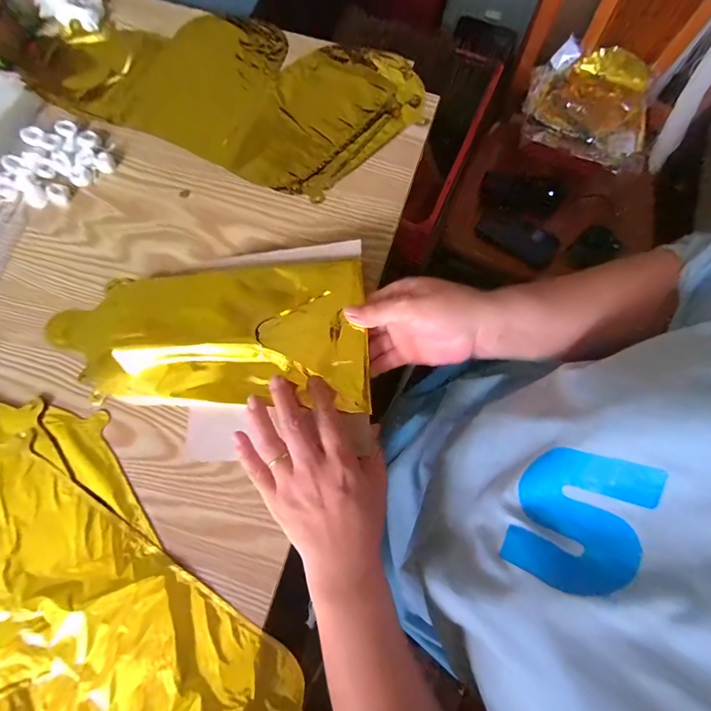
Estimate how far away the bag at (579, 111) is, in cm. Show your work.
Edges: (529, 85), (645, 123)
Actual size: about 24.4 cm
Size in pixels = sqrt((645 - 529)^2 + (123 - 85)^2) = 122 px
Focal length: about 360 px
Distance from the camera = focal length * actual size / size in pixels = 360 * 24.4 / 122 = 72.0 cm
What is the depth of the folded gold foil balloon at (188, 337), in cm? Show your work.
Edges: (45, 335), (367, 335)
Actual size: about 29.4 cm
Size in pixels = 367 - 45 = 322 px
Distance from the camera = focal length * actual size / size in pixels = 360 * 29.4 / 322 = 32.9 cm
